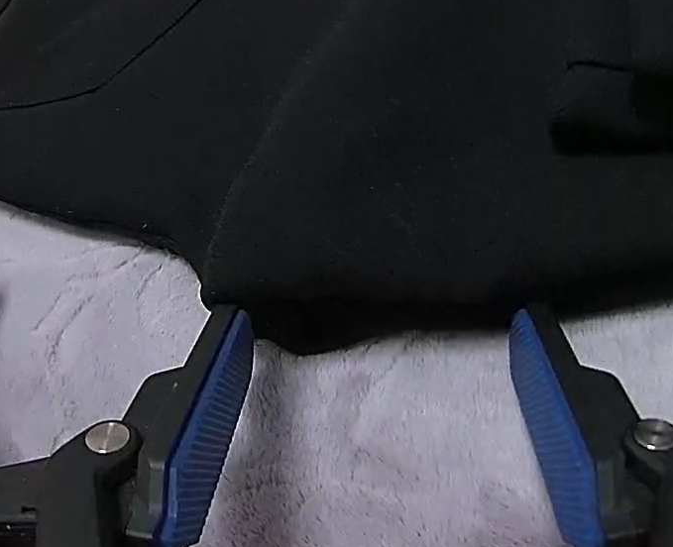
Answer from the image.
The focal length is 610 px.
Next, the distance between pixel (x=601, y=352) and pixel (x=50, y=44). (Unit: centimeters) Digits only. Answer: 22.9
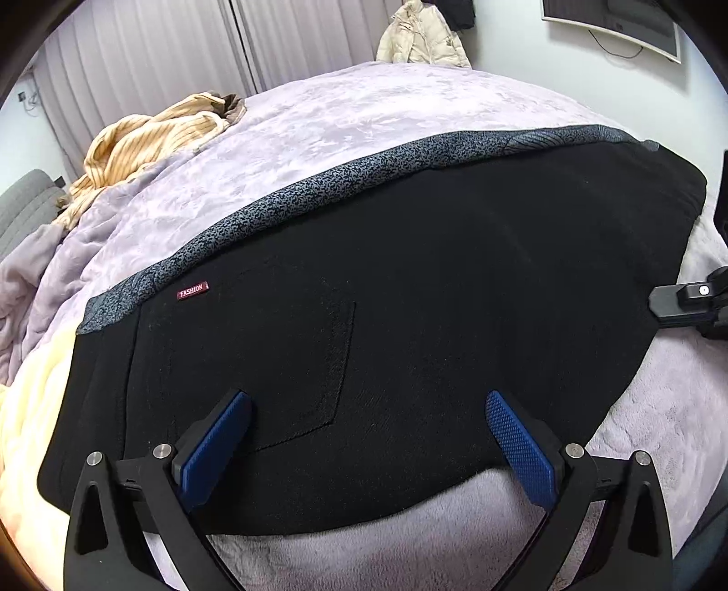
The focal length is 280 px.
Next, the distance between pixel (x=143, y=400) and pixel (x=264, y=87). (Unit: centimeters) Digits only. Answer: 187.5
